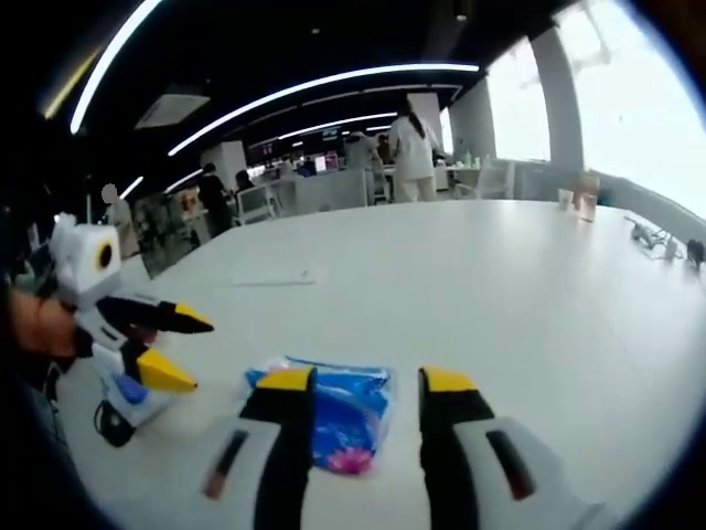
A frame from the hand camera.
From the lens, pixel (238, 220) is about 9ft away.
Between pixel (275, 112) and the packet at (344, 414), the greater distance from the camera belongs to pixel (275, 112).
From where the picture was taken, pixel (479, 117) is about 11ft away.
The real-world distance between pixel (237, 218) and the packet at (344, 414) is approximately 11ft.
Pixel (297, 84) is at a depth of 9ft.
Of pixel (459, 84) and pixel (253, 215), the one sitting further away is pixel (459, 84).
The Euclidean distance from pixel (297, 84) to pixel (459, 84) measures 11ft.
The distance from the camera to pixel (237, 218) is 9ft.
